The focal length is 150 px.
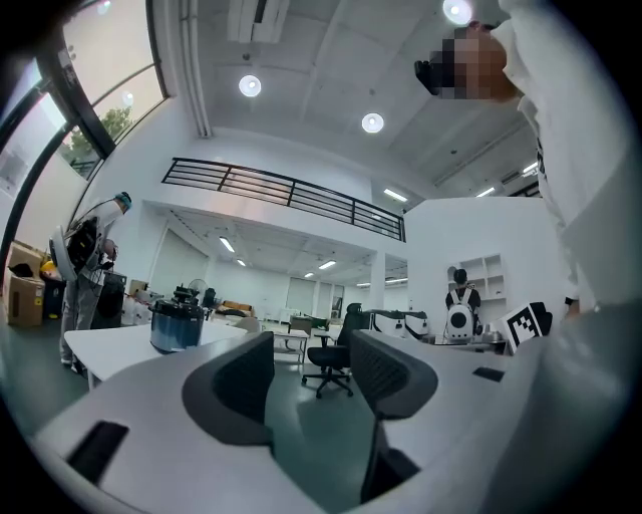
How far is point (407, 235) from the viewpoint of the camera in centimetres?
367.1

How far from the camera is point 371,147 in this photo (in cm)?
432.2

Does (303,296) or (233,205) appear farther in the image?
(303,296)

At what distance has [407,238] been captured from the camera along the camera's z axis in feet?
11.970

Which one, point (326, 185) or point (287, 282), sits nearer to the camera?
point (326, 185)

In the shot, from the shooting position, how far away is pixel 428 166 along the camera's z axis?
451.0 centimetres

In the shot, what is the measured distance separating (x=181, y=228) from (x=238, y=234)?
207.2 cm

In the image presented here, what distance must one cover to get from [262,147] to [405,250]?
4728 millimetres

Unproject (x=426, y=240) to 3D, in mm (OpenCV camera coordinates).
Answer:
(2504, -384, 3008)

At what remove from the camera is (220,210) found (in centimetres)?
252.6

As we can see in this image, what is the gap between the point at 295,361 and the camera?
7.844 feet

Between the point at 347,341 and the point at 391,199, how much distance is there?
20.223 feet

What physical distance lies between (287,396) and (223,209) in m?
3.124

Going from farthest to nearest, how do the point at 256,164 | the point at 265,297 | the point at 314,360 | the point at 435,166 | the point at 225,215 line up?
the point at 265,297, the point at 435,166, the point at 256,164, the point at 225,215, the point at 314,360

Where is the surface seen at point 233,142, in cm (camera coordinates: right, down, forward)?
(-229.5, -315.9, 323.7)

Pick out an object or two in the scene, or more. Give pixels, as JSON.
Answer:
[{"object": "cooker", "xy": [178, 326]}]

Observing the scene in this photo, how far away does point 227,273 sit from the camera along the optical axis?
22.639ft

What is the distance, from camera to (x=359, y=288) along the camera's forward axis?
314.07 inches
